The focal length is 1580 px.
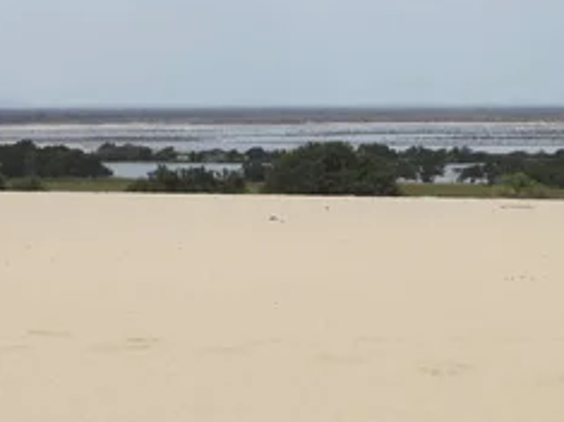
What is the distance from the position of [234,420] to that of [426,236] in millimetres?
9362

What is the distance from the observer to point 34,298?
1082 centimetres

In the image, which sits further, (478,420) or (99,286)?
(99,286)

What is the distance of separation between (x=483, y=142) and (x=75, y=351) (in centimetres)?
6007

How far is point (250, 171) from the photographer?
31.4m

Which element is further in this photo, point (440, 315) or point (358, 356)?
point (440, 315)

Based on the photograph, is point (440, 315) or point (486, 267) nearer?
point (440, 315)

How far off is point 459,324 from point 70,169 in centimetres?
2441

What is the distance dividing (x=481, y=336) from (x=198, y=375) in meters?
2.09

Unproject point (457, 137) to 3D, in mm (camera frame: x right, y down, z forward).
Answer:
(8239, -3464, 75119)

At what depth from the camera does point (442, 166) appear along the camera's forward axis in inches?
1524

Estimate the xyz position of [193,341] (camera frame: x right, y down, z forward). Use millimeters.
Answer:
(-510, 751, 9059)

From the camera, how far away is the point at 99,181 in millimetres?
31080

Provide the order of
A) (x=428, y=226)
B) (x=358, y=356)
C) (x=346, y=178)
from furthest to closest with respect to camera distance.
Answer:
1. (x=346, y=178)
2. (x=428, y=226)
3. (x=358, y=356)

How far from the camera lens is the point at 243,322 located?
981 centimetres

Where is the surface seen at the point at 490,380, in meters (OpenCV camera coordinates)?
(1.03, 0.84, 7.93)

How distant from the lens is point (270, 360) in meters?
8.41

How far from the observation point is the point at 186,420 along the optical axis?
6.84 metres

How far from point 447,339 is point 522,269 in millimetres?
3949

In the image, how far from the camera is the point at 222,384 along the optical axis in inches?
304

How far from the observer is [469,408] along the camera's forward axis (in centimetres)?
720

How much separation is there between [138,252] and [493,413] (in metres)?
7.44

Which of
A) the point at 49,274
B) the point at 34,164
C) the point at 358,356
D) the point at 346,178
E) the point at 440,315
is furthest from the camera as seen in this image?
the point at 34,164
